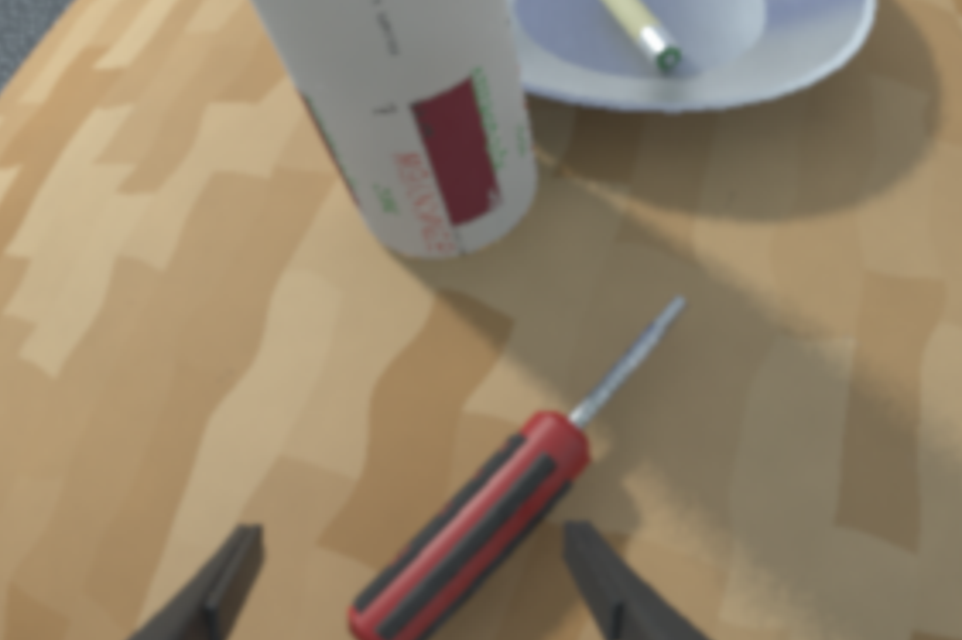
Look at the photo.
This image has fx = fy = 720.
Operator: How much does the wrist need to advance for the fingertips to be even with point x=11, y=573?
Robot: approx. 0.043 m
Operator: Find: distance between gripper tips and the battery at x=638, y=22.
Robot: approx. 0.175 m
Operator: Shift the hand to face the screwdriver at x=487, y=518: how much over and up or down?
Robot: right by 0.016 m, then up by 0.004 m
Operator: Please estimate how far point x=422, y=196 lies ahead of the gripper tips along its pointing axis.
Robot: approx. 0.036 m
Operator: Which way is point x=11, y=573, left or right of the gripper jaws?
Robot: left
